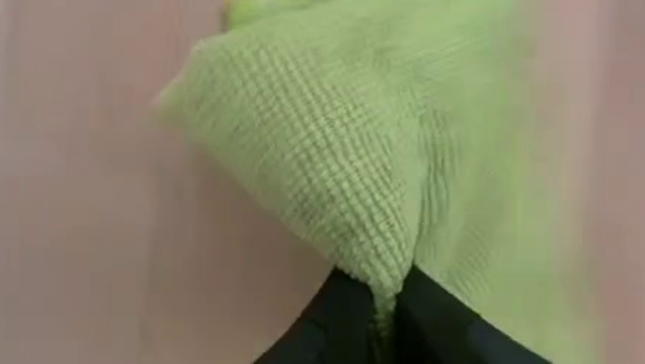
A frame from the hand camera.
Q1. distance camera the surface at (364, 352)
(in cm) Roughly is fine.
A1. about 7 centimeters

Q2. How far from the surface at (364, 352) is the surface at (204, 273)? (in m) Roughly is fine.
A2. about 0.09 meters

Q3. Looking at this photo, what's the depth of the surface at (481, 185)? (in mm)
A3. about 150 millimeters

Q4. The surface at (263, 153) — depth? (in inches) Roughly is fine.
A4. about 4 inches

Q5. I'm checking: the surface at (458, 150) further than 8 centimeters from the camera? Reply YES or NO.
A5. YES

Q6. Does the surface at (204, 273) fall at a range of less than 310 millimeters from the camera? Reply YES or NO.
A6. YES

